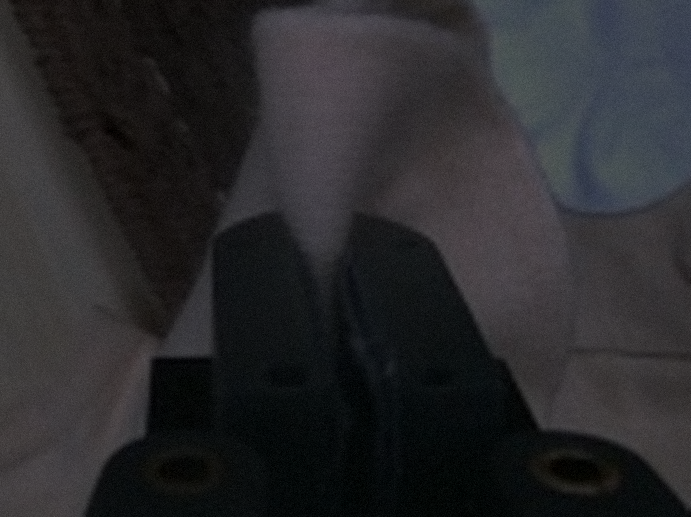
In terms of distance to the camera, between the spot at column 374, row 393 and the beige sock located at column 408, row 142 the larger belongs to the beige sock located at column 408, row 142.
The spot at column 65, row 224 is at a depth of 352 mm.
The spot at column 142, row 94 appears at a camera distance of 294 mm.
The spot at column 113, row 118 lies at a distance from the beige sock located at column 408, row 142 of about 139 mm.
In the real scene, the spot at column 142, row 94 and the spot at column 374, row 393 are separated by 224 mm, point to point.
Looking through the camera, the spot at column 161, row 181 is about 280 mm away.
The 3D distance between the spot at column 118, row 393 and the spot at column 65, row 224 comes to 61 mm.
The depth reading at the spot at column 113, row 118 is 255 mm.
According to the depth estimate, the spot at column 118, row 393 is 342 mm from the camera.
